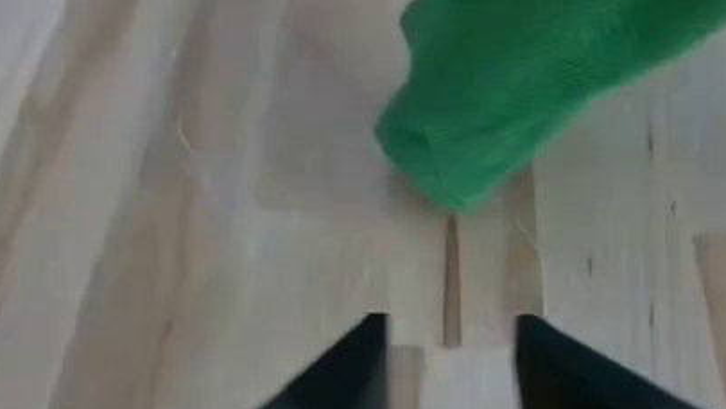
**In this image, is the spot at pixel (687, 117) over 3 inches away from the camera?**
Yes

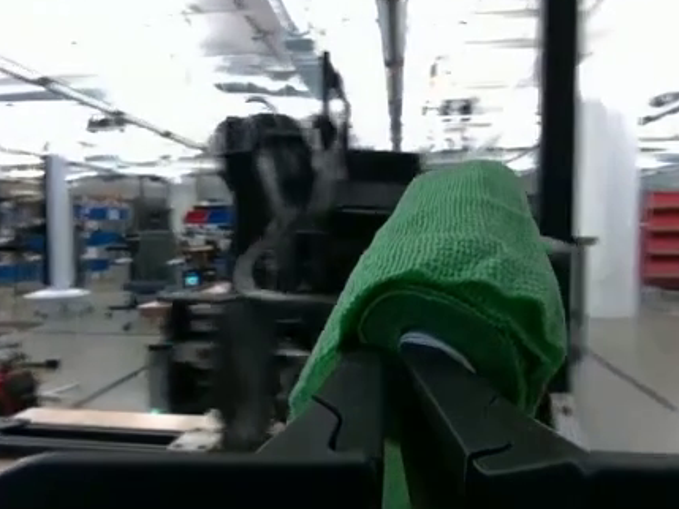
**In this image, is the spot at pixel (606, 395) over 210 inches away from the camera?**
No

